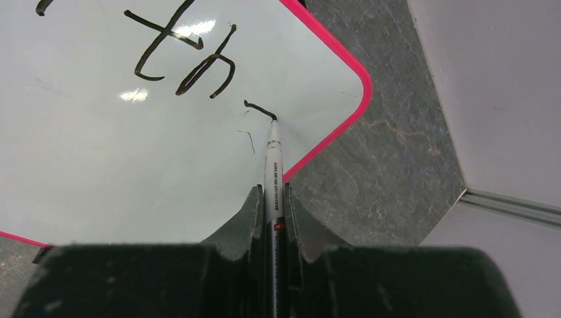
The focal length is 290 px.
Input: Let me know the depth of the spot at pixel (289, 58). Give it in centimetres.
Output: 16.4 cm
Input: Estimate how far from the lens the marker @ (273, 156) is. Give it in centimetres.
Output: 16.0 cm
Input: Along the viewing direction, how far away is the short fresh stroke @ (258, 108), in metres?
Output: 0.183 m
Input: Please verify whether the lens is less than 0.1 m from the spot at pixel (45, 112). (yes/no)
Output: no
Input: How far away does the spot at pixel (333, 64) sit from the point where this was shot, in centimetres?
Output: 16.8 cm
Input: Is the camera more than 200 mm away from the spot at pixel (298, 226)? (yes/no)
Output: no
